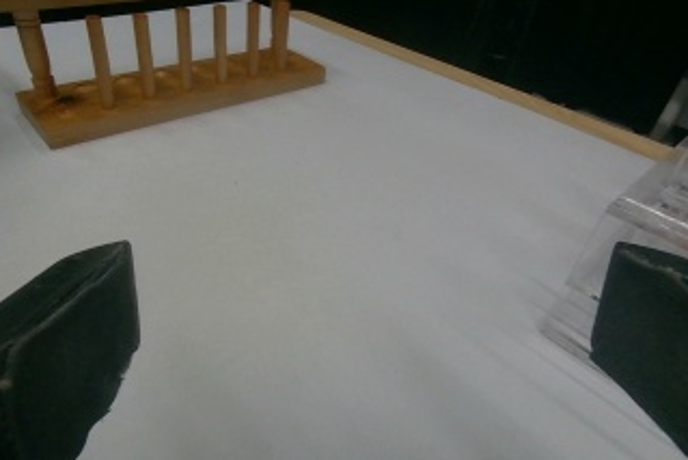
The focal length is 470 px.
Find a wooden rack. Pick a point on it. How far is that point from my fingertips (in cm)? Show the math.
Where the fingertips would meet: pixel (353, 268), depth ~ 11.2 cm
Wooden rack: pixel (87, 109), depth ~ 32.1 cm
Ahead = object depth - fingertip depth = 32.1 - 11.2 = 20.9 cm
Right of the fingertips ~ -16.6 cm
Down from the fingertips ~ -9.4 cm
Distance = sqrt(ahead**2 + right**2 + down**2) = sqrt(20.9**2 + (-16.6)**2 + (-9.4)**2) = 28.3 cm
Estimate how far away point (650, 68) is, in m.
1.590
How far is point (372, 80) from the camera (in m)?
0.453
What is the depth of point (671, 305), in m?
0.071
